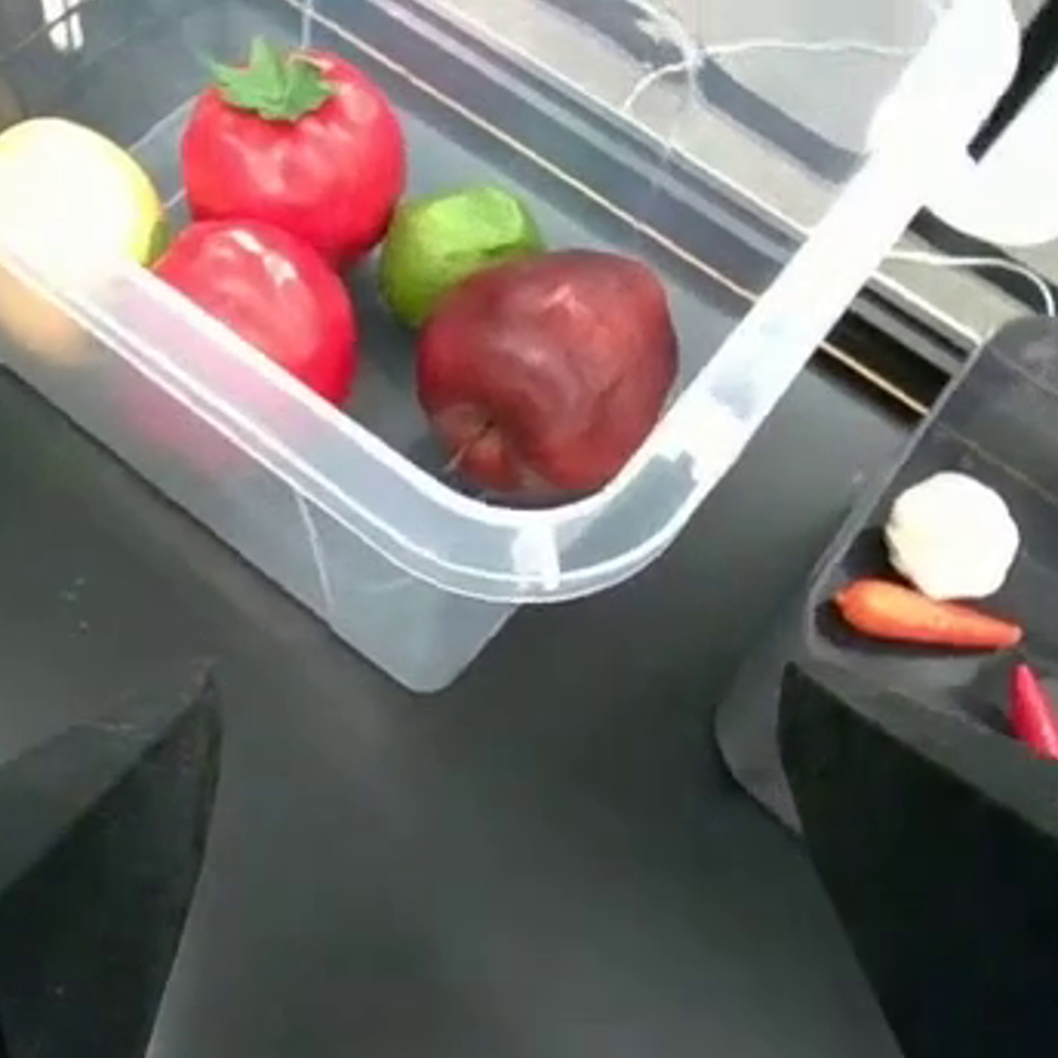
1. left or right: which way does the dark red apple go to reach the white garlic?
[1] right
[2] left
1
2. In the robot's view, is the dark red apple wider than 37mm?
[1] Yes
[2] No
1
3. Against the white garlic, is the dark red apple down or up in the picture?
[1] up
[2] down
1
